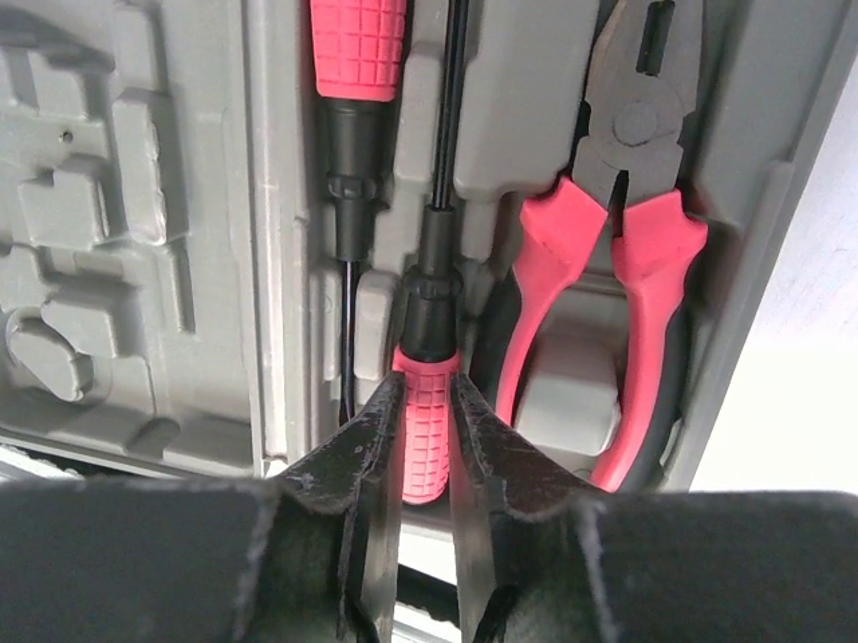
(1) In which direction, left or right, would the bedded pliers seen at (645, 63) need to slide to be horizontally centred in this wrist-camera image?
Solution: Left.
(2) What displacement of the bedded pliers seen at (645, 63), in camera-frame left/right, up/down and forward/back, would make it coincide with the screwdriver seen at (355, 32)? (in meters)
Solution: 0.063 m to the left, 0.009 m up, 0.005 m forward.
